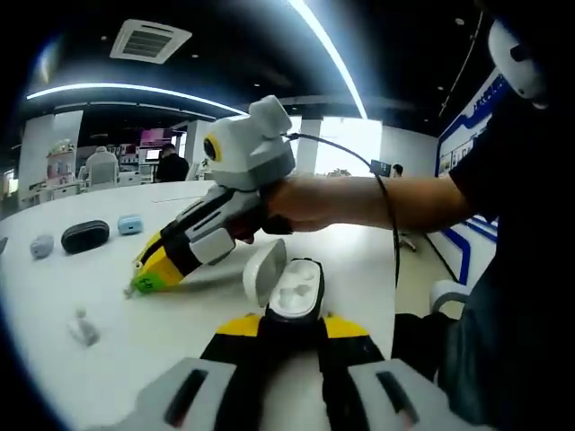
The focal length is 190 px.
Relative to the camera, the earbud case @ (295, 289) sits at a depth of 0.11 metres.
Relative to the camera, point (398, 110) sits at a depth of 3.16 metres.
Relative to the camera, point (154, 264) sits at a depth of 0.11 metres.
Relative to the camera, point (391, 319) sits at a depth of 0.13 metres.
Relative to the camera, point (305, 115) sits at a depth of 4.73 metres.
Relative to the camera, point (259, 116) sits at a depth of 0.13 metres.
